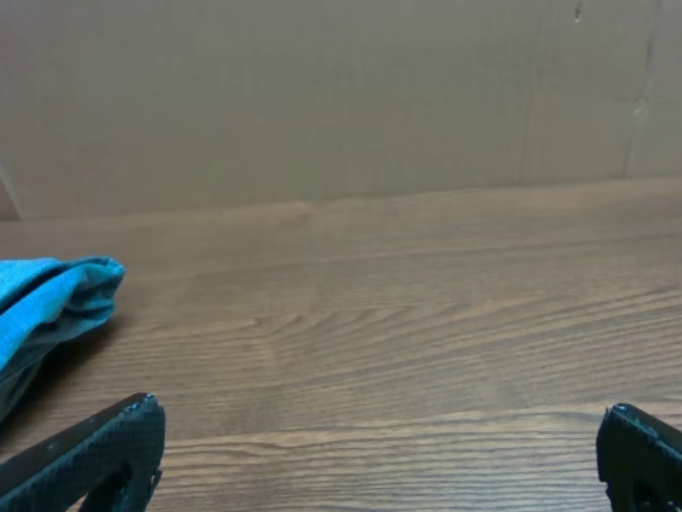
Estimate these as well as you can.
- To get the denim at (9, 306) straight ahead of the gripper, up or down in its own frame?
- Down.
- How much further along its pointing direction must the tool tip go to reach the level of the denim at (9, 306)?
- Around 178 mm.
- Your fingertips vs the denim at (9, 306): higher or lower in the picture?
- Lower.
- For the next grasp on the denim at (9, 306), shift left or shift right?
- Left.
